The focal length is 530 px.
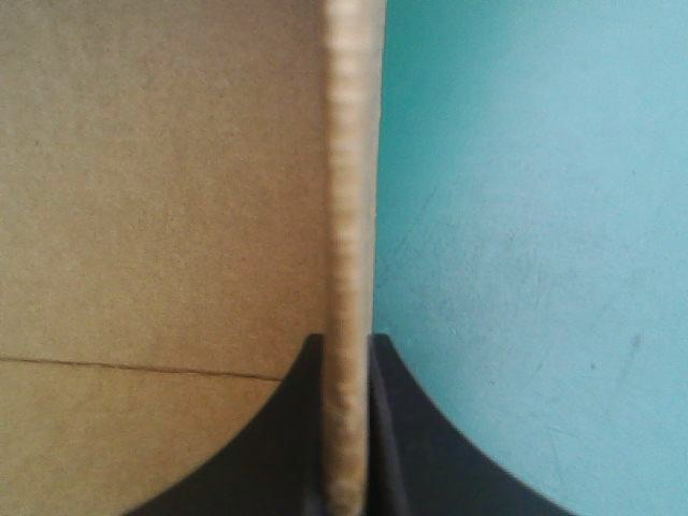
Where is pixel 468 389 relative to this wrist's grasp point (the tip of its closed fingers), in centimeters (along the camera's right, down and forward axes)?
(9.3, 8.6, 28.0)

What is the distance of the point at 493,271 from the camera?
1.424 ft

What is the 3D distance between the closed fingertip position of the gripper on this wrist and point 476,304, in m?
0.323

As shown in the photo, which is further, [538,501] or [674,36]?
[674,36]

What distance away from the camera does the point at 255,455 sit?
0.239 feet

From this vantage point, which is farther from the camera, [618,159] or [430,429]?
[618,159]

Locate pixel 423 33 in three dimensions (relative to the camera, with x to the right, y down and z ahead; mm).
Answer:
(81, -201, 540)

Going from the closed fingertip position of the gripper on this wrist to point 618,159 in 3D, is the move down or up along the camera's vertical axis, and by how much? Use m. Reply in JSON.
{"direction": "up", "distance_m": 0.094}

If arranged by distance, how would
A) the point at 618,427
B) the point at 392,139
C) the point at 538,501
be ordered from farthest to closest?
1. the point at 392,139
2. the point at 618,427
3. the point at 538,501

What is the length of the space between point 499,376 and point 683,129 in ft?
0.862

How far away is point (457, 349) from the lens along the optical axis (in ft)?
1.361

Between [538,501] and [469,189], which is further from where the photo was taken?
[469,189]

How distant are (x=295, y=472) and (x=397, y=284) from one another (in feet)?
1.243

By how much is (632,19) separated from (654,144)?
0.136 metres

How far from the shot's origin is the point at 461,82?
1.672ft

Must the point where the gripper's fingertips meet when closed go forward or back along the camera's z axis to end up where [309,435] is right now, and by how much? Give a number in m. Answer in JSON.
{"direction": "back", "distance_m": 0.044}

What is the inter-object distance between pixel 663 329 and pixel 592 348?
53mm

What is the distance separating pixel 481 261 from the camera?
1.439ft

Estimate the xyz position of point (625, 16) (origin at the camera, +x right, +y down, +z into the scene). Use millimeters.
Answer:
(266, -204, 505)

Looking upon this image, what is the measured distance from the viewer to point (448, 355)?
41.4cm

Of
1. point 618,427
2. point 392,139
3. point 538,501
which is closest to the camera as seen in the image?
point 538,501

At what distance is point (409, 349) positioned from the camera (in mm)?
422

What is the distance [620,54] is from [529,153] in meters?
0.131

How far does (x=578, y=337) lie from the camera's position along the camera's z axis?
0.403 m

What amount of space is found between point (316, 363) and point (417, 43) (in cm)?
49.2

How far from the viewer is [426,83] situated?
1.696ft

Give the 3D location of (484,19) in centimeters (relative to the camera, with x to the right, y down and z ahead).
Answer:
(14.1, -21.2, 53.3)
